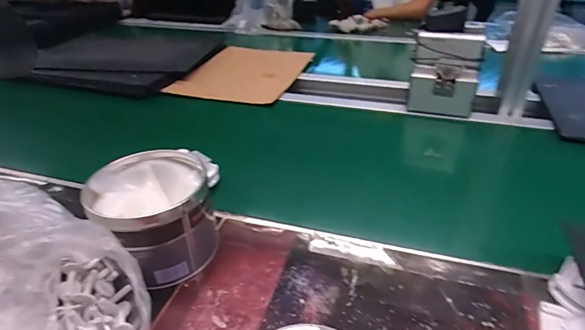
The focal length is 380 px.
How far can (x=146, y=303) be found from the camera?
357 mm

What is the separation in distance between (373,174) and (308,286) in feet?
1.81

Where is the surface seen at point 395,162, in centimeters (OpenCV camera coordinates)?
(24.0, -0.5, 89.1)

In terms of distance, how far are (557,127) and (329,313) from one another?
0.58 metres

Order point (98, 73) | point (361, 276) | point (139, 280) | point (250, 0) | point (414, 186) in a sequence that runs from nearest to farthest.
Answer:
point (139, 280) < point (361, 276) < point (414, 186) < point (98, 73) < point (250, 0)

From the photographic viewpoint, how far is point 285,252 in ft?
1.51

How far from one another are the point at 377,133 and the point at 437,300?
0.52 m

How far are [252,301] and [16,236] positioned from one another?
0.23 m

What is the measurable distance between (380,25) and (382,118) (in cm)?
70.7

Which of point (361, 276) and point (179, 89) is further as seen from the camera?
point (179, 89)

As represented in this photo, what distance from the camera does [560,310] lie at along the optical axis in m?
0.37

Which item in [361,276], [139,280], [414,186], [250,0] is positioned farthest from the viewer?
[250,0]

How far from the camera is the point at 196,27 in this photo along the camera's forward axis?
61.61 inches

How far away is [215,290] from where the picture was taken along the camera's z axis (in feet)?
1.37

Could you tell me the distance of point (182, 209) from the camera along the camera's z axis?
386mm

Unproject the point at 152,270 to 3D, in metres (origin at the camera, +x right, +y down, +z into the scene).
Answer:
(-0.148, 0.111, 0.406)

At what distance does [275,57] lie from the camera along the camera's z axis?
3.851 ft

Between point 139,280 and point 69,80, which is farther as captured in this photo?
point 69,80

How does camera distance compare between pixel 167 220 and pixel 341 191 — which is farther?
pixel 341 191

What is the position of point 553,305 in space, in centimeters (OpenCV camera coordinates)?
(25.7, 13.8, 37.9)

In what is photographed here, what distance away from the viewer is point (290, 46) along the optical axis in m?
1.49

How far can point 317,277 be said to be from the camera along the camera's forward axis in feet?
1.41

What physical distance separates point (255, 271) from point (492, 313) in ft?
0.82
